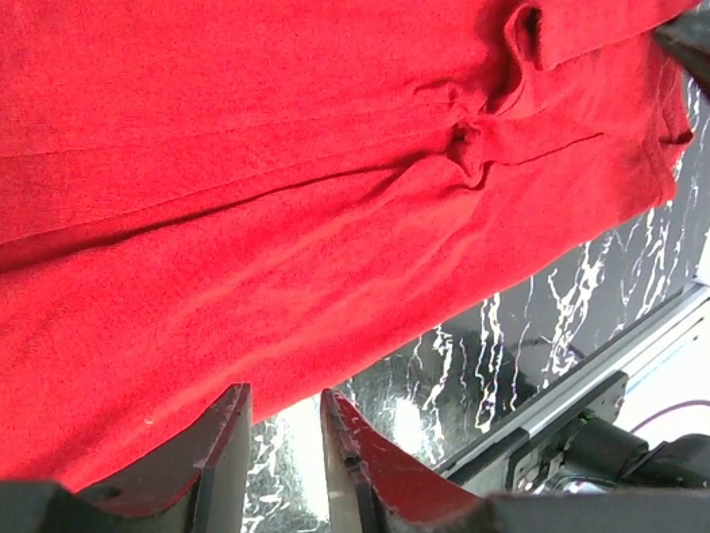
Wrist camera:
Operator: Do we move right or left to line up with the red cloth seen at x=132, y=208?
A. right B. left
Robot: B. left
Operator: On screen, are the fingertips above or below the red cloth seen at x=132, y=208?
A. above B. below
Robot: B. below
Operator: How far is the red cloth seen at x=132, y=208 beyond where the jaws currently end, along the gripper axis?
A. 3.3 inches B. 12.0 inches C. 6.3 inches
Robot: A. 3.3 inches
